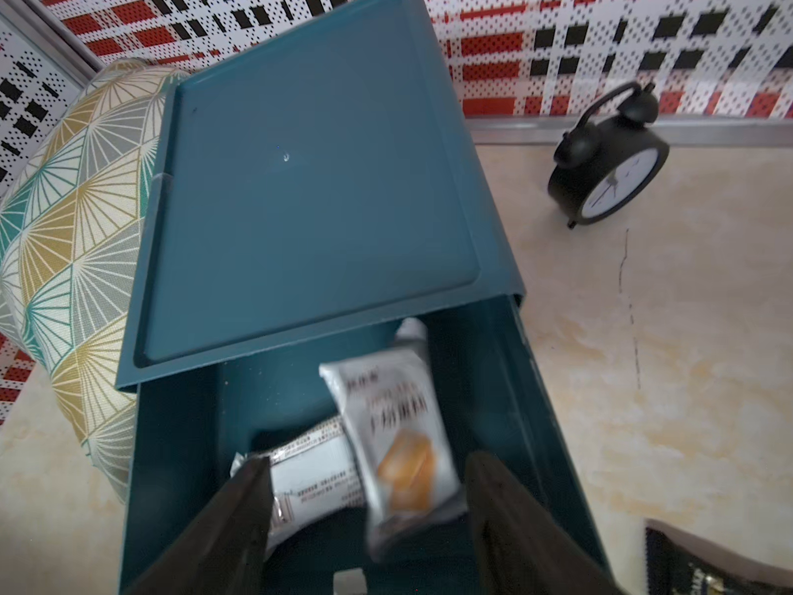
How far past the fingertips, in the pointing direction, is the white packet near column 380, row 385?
7.4 cm
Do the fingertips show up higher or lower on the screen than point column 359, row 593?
higher
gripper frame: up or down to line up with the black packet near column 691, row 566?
down
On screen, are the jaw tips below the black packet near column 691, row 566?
no
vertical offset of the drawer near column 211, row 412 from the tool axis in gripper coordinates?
6.7 cm down
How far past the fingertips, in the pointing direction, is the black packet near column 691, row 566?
6.4 cm
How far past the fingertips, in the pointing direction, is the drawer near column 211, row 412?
9.2 cm
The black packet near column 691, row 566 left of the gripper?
no
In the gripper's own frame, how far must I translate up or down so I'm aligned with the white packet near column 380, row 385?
3.1 cm down
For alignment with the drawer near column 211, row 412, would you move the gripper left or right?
left
